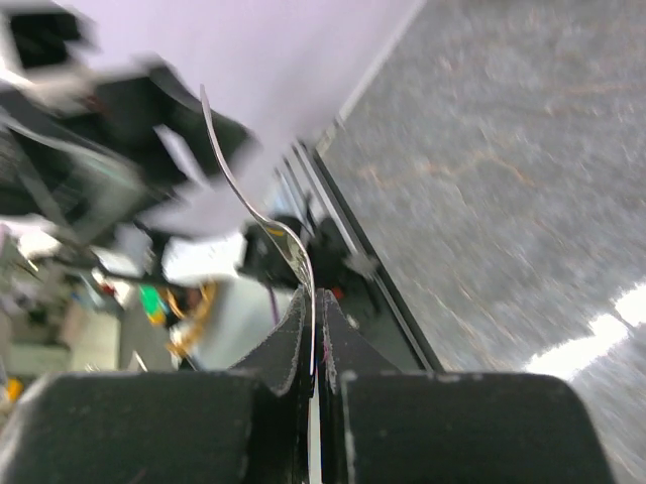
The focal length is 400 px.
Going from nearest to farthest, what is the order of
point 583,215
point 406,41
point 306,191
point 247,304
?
1. point 583,215
2. point 406,41
3. point 306,191
4. point 247,304

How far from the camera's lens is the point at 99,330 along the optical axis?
3.995 m

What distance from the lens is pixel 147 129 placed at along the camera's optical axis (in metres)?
0.282

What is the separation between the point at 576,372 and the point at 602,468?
0.338 metres

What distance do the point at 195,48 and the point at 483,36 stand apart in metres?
0.408

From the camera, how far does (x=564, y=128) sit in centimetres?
36.2

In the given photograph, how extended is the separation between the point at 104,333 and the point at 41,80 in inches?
172.56

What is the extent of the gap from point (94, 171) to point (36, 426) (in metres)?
0.210

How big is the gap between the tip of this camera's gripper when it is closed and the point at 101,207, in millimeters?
148

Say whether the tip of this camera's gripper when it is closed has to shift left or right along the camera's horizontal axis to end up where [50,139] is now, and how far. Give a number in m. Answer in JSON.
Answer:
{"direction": "left", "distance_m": 0.146}

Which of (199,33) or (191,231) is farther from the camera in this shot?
(191,231)

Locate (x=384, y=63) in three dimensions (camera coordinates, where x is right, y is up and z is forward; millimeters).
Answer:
(98, 280, 609)

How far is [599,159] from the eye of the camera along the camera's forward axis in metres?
0.332

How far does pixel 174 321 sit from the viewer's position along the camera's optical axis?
90.8cm

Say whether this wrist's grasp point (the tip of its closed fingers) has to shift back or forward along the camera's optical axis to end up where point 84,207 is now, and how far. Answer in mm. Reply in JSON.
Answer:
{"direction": "forward", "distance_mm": 83}

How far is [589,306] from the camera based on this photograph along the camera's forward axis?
0.309 metres

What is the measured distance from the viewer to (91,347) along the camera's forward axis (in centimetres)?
391.6

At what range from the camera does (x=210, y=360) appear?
2.620 ft

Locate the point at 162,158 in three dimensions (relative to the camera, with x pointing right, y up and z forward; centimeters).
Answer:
(-11.9, 6.3, 29.3)

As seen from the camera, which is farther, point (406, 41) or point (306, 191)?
point (306, 191)

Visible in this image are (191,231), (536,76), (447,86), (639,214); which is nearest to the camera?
(639,214)

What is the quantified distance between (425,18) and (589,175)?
35.8 centimetres

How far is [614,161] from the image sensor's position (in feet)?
1.058

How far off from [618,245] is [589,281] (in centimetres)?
3.5

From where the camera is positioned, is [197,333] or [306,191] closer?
[306,191]

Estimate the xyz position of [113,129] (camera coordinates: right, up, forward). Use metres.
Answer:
(-0.143, 0.079, 0.270)

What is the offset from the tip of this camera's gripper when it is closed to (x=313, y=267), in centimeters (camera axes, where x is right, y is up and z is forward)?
(-0.8, -1.1, 35.4)
